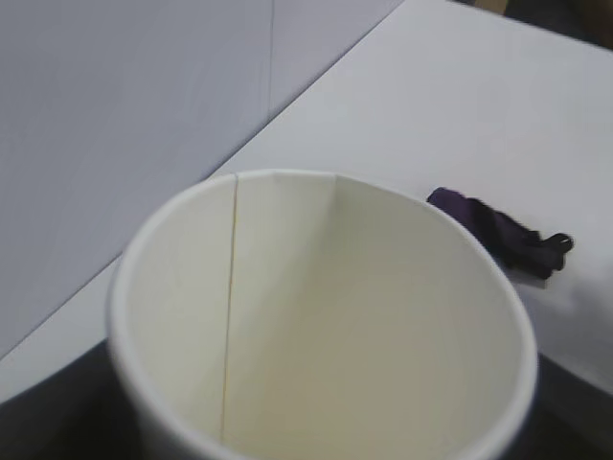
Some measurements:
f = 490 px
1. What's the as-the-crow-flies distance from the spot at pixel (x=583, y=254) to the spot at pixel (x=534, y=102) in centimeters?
19.3cm
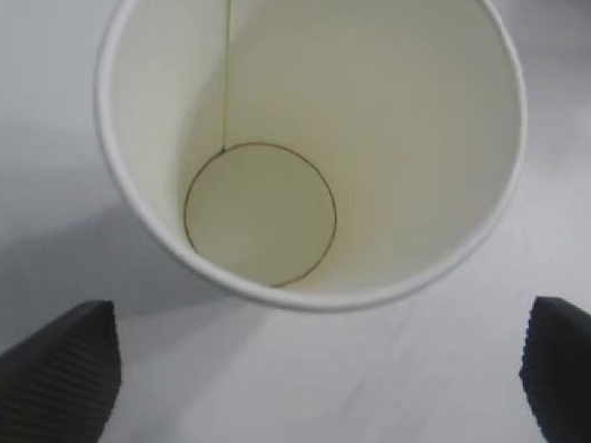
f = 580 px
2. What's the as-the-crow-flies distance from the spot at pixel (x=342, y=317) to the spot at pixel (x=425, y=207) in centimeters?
10.0cm
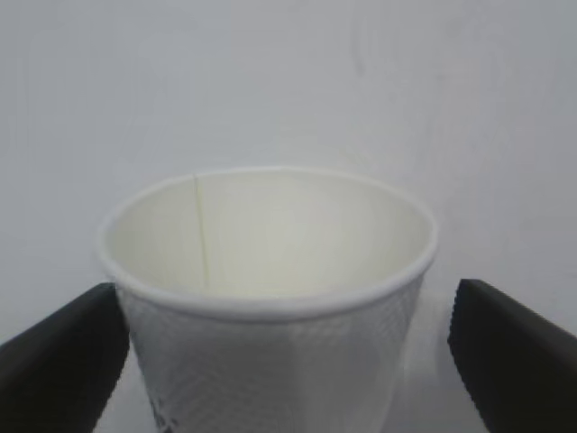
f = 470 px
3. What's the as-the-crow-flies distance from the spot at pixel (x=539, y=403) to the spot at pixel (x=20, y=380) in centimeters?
9.1cm
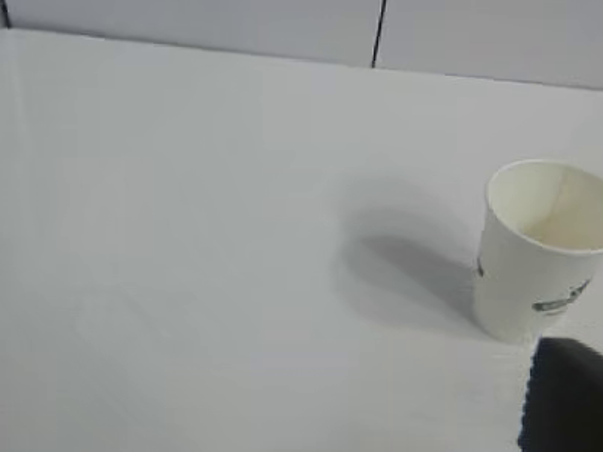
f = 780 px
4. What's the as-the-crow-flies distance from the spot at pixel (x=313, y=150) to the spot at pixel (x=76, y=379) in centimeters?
31.3cm
